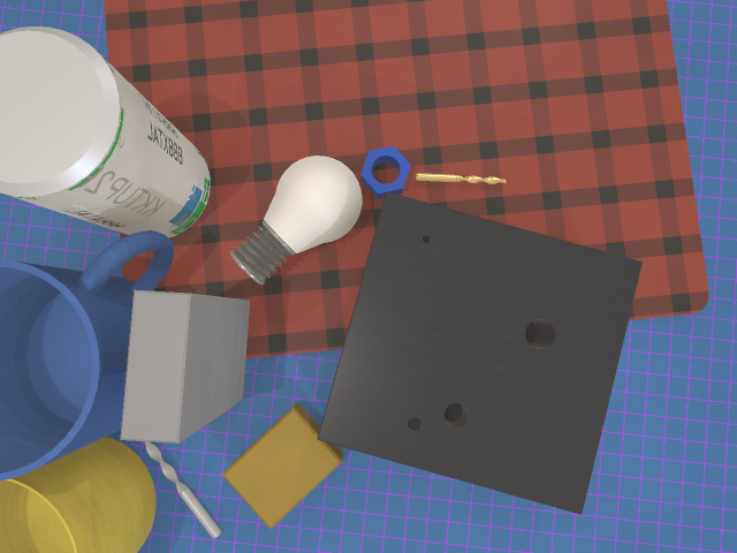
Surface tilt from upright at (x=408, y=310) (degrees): 90
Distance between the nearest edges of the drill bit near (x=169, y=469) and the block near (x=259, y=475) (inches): 1.0
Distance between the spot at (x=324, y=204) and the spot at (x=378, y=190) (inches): 1.8
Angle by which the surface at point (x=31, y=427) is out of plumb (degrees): 0
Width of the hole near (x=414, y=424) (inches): 0.3
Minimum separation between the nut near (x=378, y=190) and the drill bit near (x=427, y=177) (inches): 0.2
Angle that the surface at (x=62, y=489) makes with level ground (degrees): 90
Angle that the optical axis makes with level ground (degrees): 86
